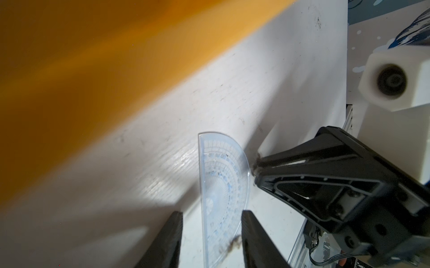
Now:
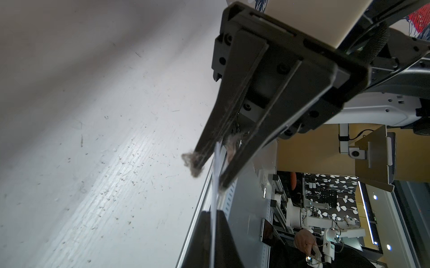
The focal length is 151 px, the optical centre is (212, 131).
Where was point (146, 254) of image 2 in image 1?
out of view
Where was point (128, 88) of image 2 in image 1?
[241, 175]
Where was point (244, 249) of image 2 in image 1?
out of view
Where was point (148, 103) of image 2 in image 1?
[252, 190]
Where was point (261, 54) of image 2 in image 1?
moved
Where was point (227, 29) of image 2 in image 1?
moved
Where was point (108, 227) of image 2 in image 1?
out of view
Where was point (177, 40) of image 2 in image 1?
[297, 103]
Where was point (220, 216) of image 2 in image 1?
on the gripper
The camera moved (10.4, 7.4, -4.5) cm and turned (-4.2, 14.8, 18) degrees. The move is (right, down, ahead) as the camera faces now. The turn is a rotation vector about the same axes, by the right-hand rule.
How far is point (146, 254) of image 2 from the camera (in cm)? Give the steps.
In image 1: out of view, so can't triangulate
Depth ≈ 19.3 cm
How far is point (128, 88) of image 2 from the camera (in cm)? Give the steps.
In image 1: (241, 175)
Lens distortion: small
Without the rotation = (241, 175) rotated by (4.2, -14.8, -18) degrees = (212, 158)
Parallax in x = 212 − 128 = 84 px
Pixels from centre = 212 − 212 = 0 px
Depth = (focal length × move right − pixels from centre × move ahead) / parallax = (151 × 10.4 − 0 × (-4.5)) / 84 = (1570.4 − 0) / 84 = 1570.4 / 84 = 18.7 cm
